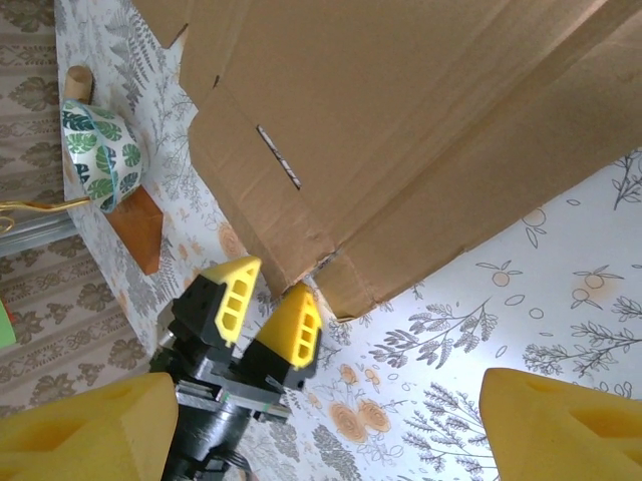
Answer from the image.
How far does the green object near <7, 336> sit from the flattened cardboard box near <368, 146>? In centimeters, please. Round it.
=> It's about 42 cm.
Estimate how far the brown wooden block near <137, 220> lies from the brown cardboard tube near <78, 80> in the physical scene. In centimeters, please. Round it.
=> About 18 cm, straight-line.
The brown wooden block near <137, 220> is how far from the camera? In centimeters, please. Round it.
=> It's 48 cm away.
